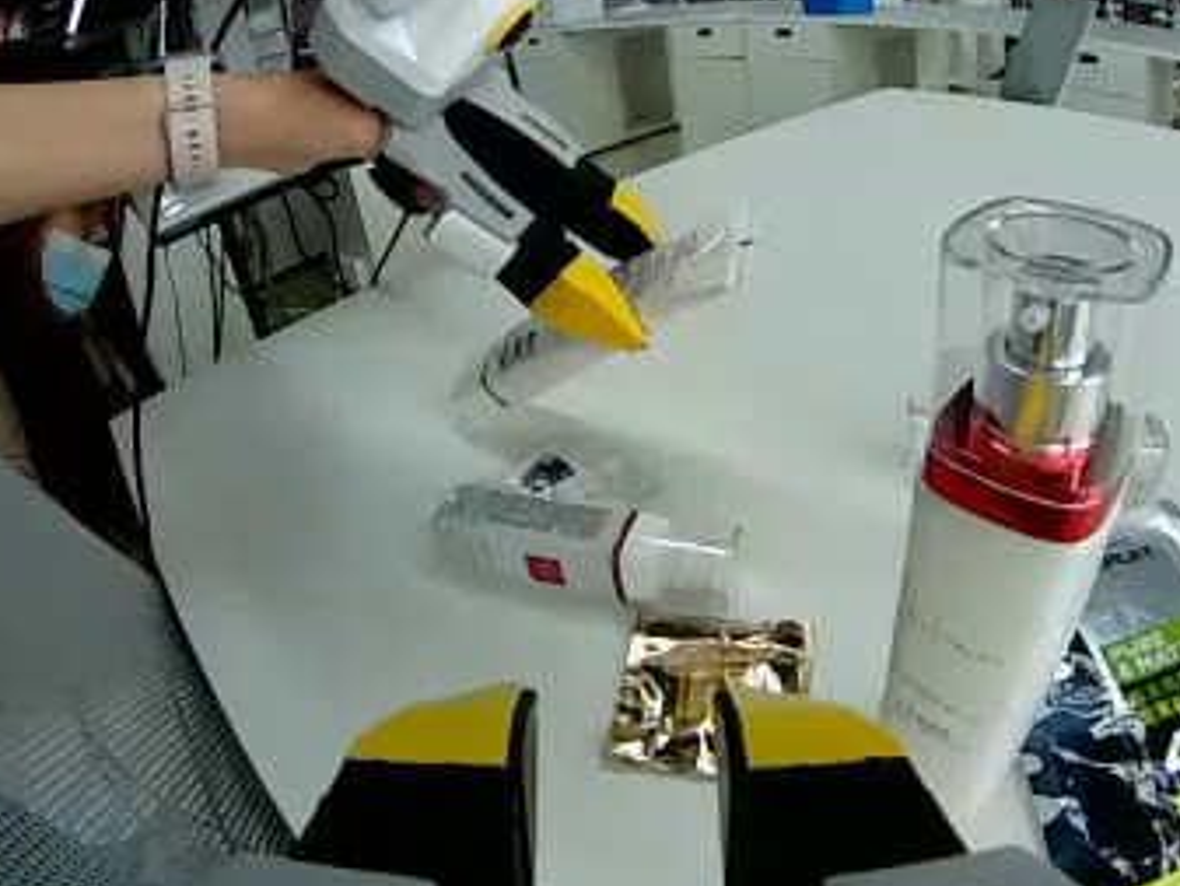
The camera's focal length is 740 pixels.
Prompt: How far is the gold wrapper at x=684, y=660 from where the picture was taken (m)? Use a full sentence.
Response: In this image, the depth of the gold wrapper at x=684, y=660 is roughly 0.240 m.

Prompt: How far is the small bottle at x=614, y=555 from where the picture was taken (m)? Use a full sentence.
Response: In this image, the depth of the small bottle at x=614, y=555 is roughly 0.259 m.

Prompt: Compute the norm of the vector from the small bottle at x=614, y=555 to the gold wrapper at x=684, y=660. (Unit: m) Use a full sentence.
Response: The straight-line distance between the small bottle at x=614, y=555 and the gold wrapper at x=684, y=660 is 0.045 m.

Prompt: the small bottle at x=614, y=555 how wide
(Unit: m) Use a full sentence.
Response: In reality, the small bottle at x=614, y=555 is 0.034 m wide.

